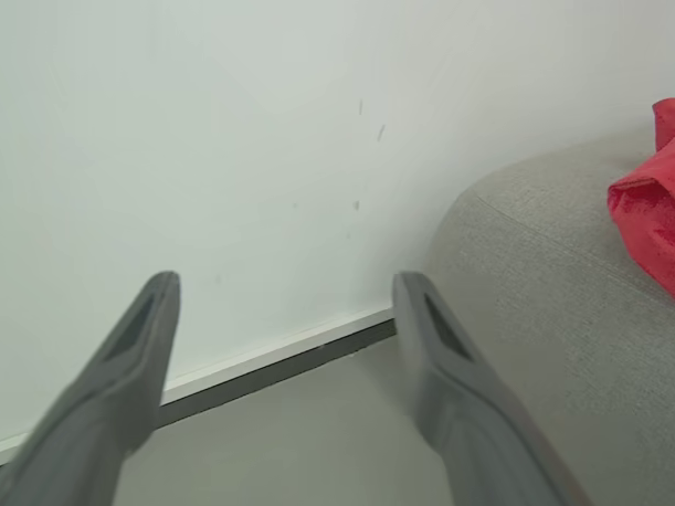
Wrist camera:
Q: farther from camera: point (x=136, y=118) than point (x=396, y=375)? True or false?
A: false
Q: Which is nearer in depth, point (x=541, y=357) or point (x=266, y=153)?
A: point (x=541, y=357)
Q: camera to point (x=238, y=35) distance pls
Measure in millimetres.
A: 521
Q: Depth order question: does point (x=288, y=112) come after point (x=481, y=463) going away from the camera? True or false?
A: true
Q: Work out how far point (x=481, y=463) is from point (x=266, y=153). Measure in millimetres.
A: 547
